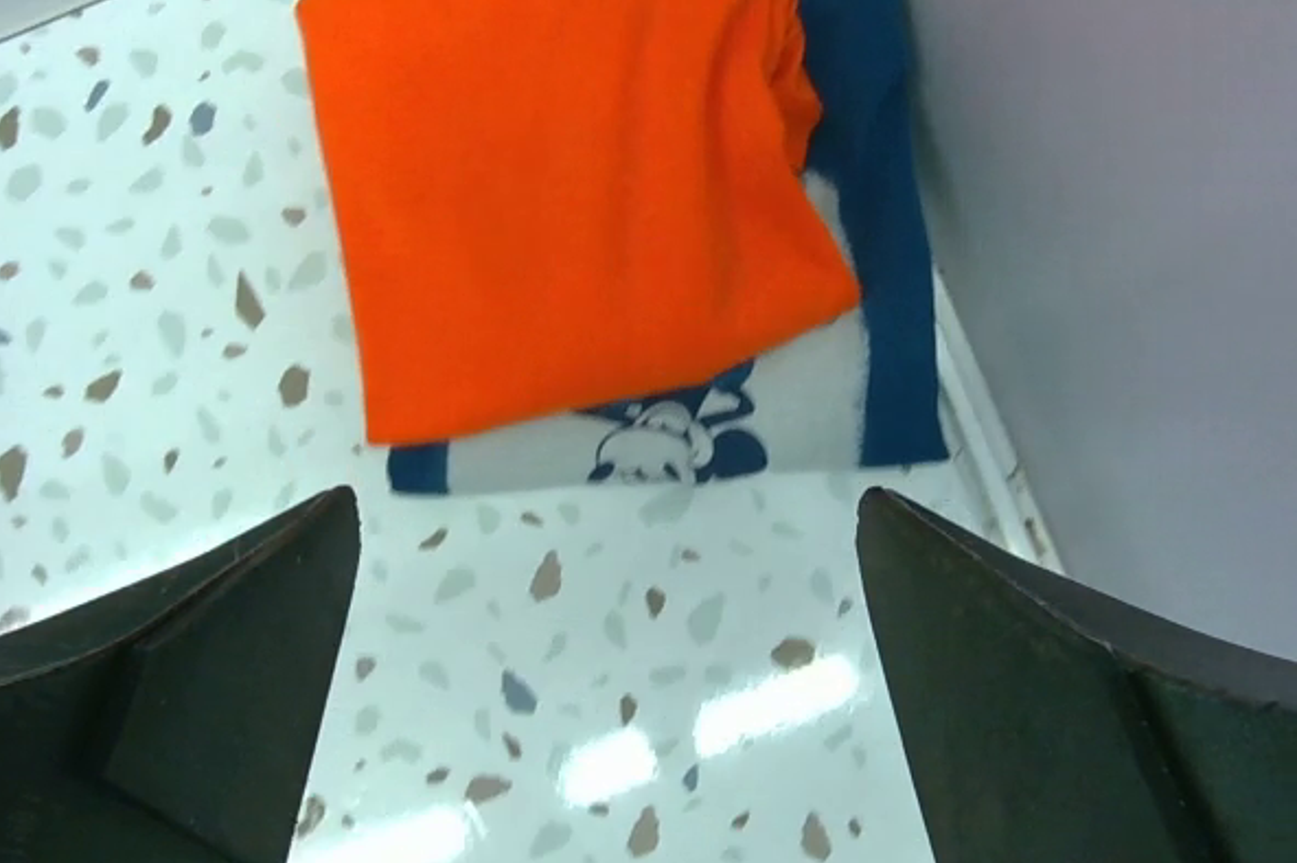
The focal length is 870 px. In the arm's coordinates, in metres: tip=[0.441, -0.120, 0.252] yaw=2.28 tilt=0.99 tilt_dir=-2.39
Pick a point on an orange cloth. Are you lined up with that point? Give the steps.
Orange cloth: at (568, 108)
Going straight down, the gripper lands at: (642, 508)
Gap right in the picture ≈ -0.026 m
Gap up in the picture ≈ 0.155 m
Picture right, in the arm's axes = (cos(yaw), sin(yaw)) = (cos(2.28), sin(2.28)) = (-0.651, 0.759)
Picture up, in the arm's axes = (-sin(yaw), cos(yaw)) = (-0.759, -0.651)
Move = gap right × picture right + gap up × picture up = -0.026 × (-0.651, 0.759) + 0.155 × (-0.759, -0.651) = (-0.101, -0.121) m
Goal = tip + move = (0.441, -0.120) + (-0.101, -0.121) = (0.340, -0.241) m
Distance to move = √((-0.101)² + (-0.121)²) = 0.158 m
Lined up (within 0.02 m)? 0.158 ≥ 0.02, so no
